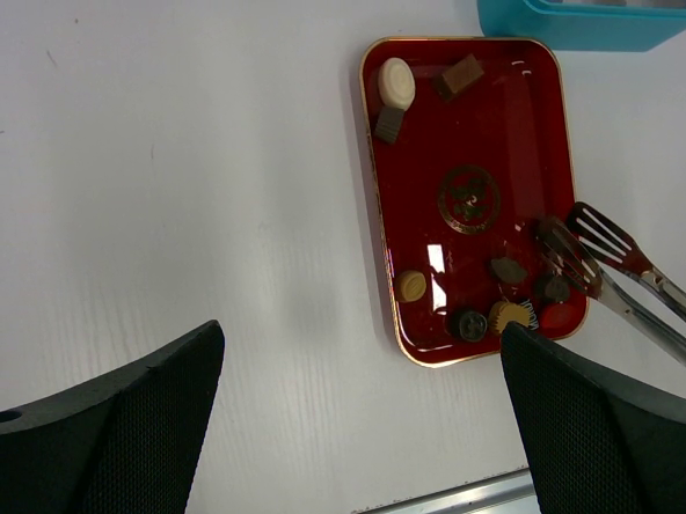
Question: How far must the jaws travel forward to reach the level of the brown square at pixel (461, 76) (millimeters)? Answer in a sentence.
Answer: In the gripper's forward direction, the gap from the tips to the brown square at pixel (461, 76) measures 251 millimeters.

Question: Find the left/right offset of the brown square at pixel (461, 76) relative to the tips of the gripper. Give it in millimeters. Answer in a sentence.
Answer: The lateral offset of the brown square at pixel (461, 76) from the gripper fingertips is 73 millimeters right.

